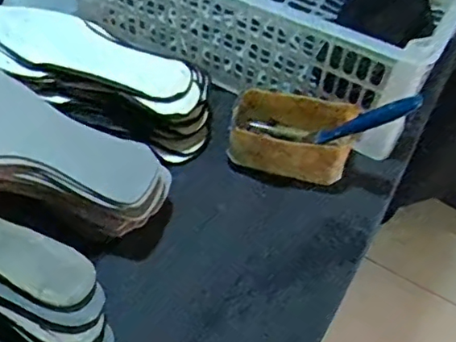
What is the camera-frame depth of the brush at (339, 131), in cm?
56.6
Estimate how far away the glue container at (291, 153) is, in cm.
60.3
